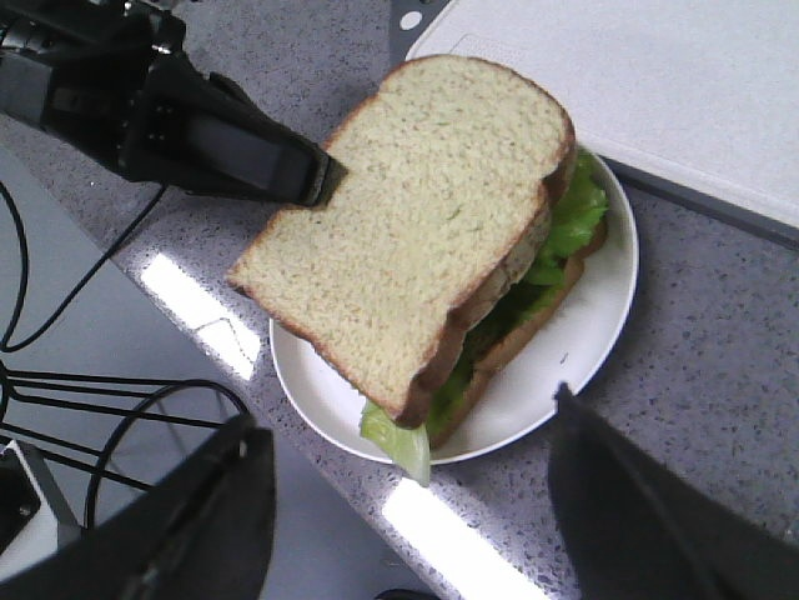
1. hand lined up w/ the thick bread seen at 456,155 to within 0.016 m? True or false?
false
2. Is the plate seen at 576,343 inside 0.4 m of the manipulator's finger tips? True or false?
true
3. What depth would a depth sensor at the camera report for the thick bread seen at 456,155? (in m)
0.244 m
